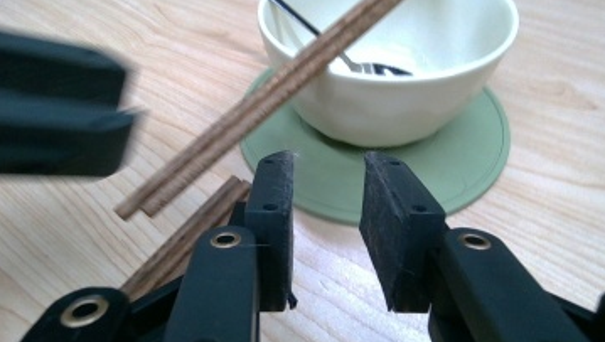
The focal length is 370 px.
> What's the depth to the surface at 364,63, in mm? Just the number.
217
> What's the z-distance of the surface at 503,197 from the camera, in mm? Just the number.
187
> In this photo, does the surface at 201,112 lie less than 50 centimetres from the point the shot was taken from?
Yes
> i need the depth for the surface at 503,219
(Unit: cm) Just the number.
17.9
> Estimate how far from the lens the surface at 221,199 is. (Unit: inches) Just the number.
7.4
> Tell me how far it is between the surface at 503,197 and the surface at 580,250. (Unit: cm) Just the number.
3.9
